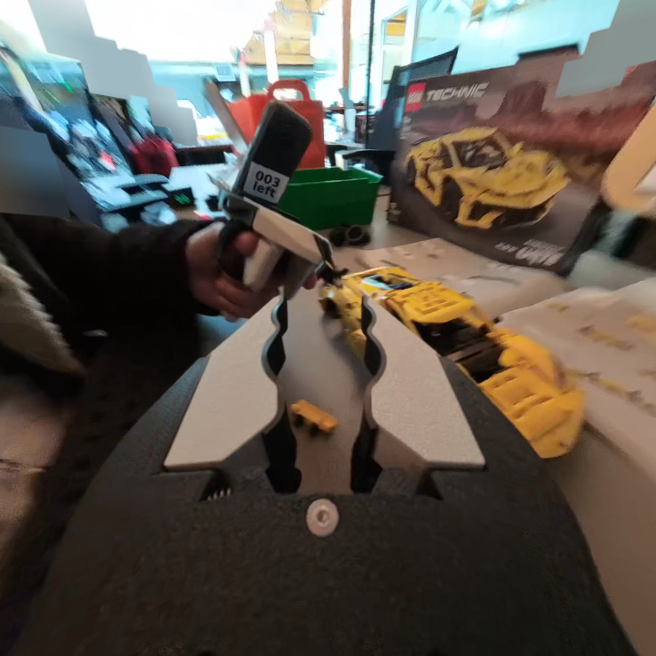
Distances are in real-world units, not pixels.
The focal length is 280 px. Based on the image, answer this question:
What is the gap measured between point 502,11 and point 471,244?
17.415 ft

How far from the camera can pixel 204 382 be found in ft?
0.27

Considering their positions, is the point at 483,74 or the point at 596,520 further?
the point at 483,74

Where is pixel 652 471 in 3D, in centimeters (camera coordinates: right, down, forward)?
(23.1, 10.2, 19.6)

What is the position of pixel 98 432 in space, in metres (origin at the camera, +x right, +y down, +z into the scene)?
(-0.172, 0.079, 0.207)

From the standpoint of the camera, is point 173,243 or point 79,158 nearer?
point 173,243

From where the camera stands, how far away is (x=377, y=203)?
84.4 centimetres

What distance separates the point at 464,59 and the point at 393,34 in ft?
5.60

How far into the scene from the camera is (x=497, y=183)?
45.3 centimetres

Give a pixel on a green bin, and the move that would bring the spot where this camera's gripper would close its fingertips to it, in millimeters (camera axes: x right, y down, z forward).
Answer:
(330,199), offset (6, -269, 453)

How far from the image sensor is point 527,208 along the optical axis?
43.0cm

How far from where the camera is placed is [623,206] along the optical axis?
315mm

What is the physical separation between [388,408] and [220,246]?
0.19 meters

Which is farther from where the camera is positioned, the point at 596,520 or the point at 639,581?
the point at 596,520

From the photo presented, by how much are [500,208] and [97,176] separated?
4.64 meters

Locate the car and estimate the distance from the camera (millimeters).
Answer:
(461,347), 242 millimeters

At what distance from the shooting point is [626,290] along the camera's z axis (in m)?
0.39

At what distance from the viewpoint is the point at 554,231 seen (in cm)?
41.1

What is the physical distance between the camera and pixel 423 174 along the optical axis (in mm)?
562
